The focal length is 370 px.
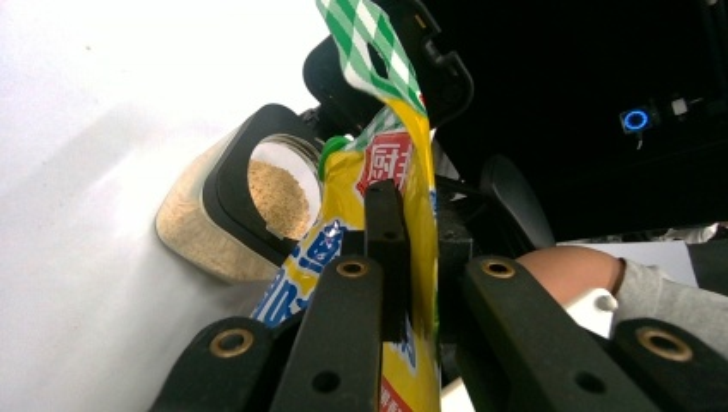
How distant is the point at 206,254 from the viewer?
0.211 meters

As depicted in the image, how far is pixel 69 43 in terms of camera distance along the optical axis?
0.668 ft

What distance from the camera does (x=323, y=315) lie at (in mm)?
62

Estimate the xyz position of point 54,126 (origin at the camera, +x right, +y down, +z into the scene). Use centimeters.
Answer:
(-15.9, -4.1, 19.0)

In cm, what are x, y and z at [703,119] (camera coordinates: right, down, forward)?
(99.4, -25.5, 108.5)

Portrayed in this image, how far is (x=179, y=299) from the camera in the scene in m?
0.214

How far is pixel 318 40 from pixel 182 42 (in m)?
0.138

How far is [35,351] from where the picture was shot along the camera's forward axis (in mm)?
166

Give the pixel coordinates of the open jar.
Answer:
(258, 206)

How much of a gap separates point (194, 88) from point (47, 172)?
103 millimetres

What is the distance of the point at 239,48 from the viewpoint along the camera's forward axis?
0.944 ft

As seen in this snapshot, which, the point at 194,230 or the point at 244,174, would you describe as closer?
the point at 244,174

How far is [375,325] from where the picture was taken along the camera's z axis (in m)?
0.060

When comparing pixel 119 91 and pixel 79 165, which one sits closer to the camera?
pixel 79 165

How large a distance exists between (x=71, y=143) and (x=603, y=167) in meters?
1.452

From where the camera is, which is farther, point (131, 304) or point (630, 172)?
point (630, 172)

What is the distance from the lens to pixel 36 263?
0.173 metres

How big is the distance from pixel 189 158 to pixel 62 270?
0.092 m
